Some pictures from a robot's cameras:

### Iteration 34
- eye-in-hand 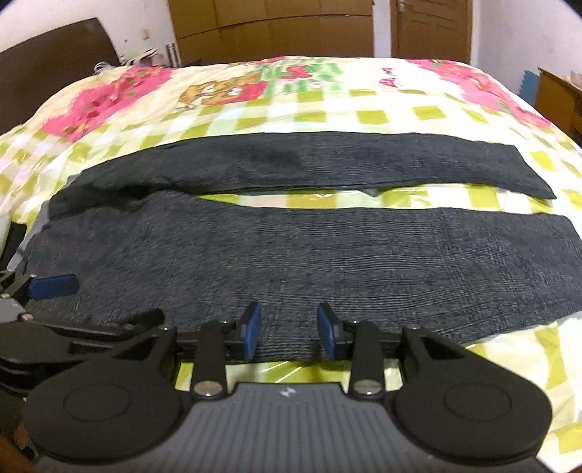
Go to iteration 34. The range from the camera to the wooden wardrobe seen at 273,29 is 163.7cm.
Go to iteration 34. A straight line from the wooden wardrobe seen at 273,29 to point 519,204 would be 220.9cm long.

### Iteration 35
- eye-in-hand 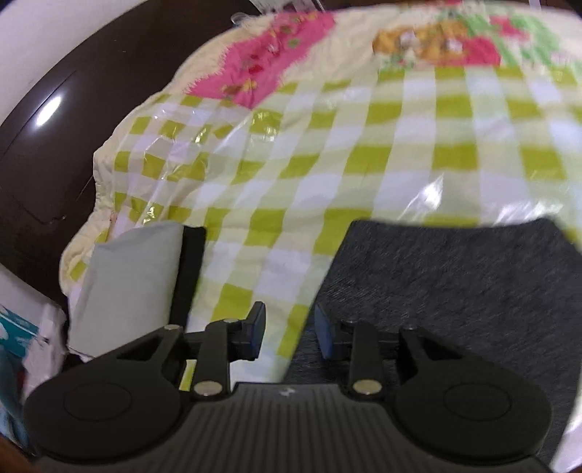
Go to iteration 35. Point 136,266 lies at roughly 35.1cm from the camera.
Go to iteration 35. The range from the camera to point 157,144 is 57.3cm.
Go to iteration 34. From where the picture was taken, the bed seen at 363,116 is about 43.3cm away.
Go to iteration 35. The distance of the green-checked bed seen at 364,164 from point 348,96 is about 19.2cm.
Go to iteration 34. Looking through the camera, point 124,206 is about 31.6cm away.
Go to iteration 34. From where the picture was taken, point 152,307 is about 22.0cm away.
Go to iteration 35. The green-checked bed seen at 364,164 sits 31.7cm from the camera.
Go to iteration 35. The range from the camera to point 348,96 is 41.9cm.
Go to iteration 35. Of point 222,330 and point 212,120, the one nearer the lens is point 222,330.
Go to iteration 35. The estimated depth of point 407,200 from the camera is 25.4cm.
